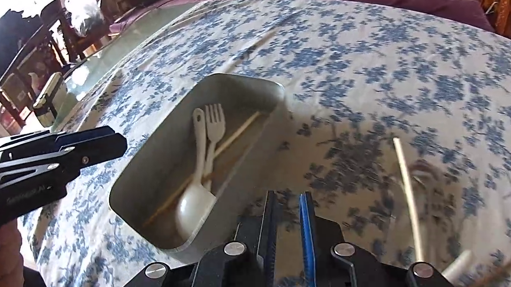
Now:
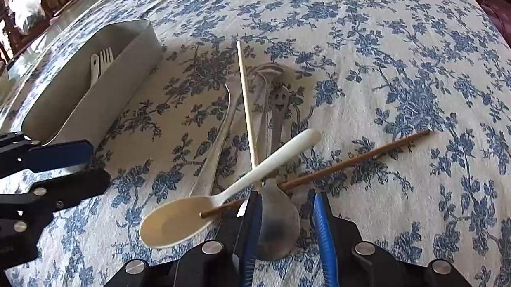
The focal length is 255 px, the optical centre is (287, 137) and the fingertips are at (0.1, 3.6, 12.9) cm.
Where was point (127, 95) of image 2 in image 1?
[257, 178]
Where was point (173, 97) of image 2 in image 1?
[320, 192]
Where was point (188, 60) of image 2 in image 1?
[327, 141]
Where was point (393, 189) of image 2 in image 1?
out of view
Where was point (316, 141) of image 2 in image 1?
[470, 260]
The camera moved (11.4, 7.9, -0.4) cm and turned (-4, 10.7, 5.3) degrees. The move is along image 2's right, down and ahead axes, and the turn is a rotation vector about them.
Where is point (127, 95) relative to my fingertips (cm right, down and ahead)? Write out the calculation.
Same point in image 1: (257, 178)
Lens distortion: too large to triangulate
Depth by eye: about 25.1 cm
Right of the camera: about -18.6 cm
Down from the camera: about -4.9 cm
Offset = (right, down, depth) - fingertips = (-18.6, -4.9, 25.1) - (0.1, 3.6, 12.9) = (-18.7, -8.5, 12.2) cm
Between the fingers? no
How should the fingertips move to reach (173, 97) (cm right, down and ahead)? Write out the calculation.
Same point in image 1: (320, 192)
Lens distortion: too large to triangulate
Depth by eye: about 25.3 cm
Right of the camera: about -12.4 cm
Down from the camera: about -4.4 cm
Offset = (right, down, depth) - fingertips = (-12.4, -4.4, 25.3) - (0.1, 3.6, 12.9) = (-12.5, -8.0, 12.4) cm
Between the fingers? no
